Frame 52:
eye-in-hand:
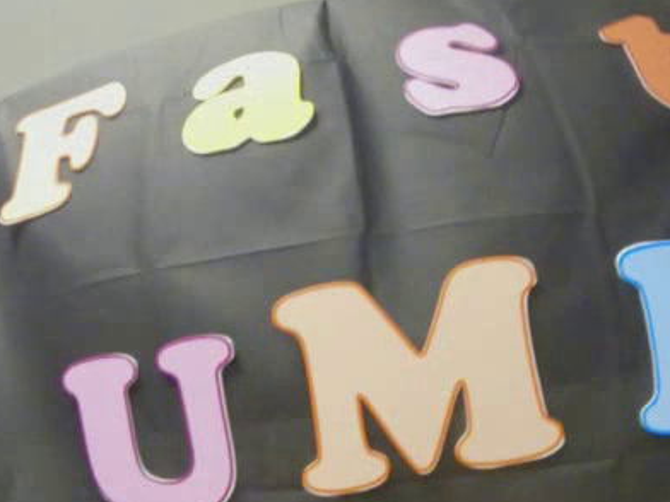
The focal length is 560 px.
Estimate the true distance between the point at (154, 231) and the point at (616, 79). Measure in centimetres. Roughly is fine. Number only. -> 86
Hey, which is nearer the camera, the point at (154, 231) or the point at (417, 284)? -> point at (417, 284)
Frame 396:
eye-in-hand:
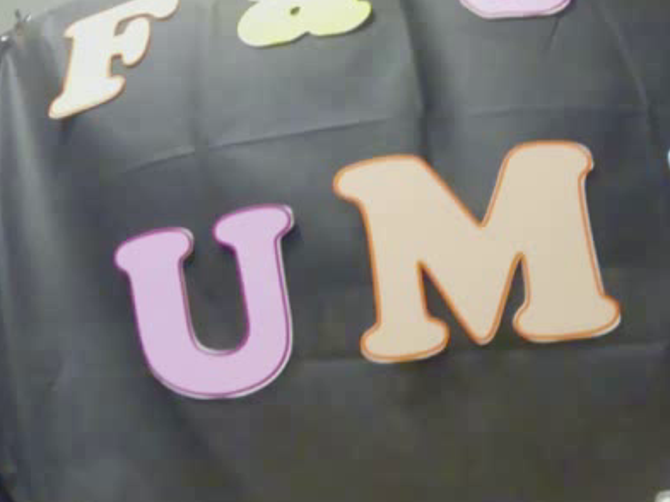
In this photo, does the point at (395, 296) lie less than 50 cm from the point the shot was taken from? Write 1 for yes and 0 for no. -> 0
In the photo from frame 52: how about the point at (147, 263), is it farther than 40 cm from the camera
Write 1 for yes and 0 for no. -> 1
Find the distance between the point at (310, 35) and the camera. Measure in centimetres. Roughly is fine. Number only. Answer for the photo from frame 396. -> 93
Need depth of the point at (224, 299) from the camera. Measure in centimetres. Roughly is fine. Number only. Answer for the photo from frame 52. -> 82
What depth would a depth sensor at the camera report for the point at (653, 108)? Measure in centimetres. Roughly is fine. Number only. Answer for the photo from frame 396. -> 76
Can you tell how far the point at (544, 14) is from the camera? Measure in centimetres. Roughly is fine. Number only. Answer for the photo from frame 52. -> 97
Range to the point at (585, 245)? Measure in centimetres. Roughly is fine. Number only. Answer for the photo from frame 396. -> 73
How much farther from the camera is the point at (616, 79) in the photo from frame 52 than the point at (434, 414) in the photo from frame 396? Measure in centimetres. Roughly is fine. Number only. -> 16
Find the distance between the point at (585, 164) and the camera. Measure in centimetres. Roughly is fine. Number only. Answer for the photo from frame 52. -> 82
